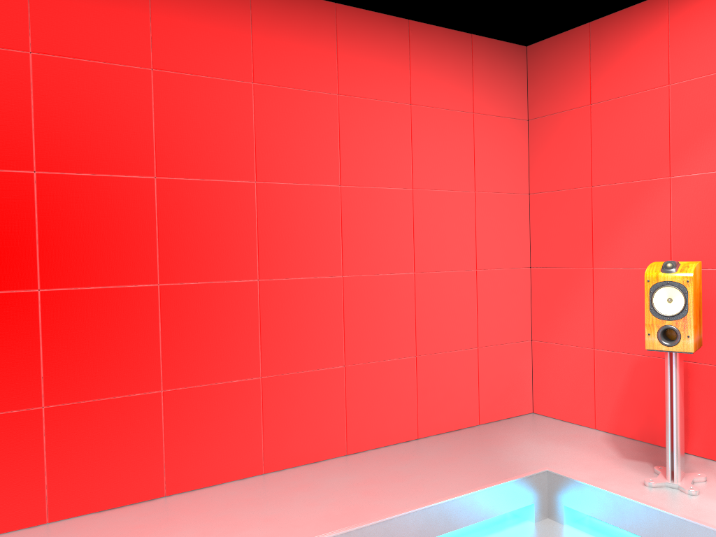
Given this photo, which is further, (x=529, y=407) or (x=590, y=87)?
(x=529, y=407)

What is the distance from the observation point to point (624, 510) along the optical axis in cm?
279

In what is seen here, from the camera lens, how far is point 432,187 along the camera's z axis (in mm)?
3769

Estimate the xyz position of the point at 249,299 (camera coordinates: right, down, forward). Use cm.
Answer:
(-55, 16, 314)

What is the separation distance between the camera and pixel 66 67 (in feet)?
8.78

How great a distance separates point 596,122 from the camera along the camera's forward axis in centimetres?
376

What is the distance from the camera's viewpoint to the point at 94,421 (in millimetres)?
2749

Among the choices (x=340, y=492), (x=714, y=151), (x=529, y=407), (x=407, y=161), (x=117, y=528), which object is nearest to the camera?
(x=117, y=528)

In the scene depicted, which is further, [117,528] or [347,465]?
[347,465]

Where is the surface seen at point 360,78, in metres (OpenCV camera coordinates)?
(0.01, -1.07, 3.49)

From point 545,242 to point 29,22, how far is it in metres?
3.15

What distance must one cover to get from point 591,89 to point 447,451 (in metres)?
2.33

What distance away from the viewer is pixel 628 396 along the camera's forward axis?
3636 millimetres

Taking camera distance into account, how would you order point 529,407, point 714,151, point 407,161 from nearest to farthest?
1. point 714,151
2. point 407,161
3. point 529,407

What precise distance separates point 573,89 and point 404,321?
1.81 meters

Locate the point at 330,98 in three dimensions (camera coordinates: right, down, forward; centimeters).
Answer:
(-15, -93, 338)

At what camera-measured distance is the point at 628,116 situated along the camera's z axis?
11.7ft

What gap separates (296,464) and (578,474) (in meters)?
1.44

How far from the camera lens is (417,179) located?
3709 millimetres

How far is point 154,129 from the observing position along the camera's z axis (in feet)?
9.45

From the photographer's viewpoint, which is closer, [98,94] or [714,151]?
[98,94]

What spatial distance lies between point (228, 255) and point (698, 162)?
2.48 metres

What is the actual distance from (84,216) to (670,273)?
265 cm
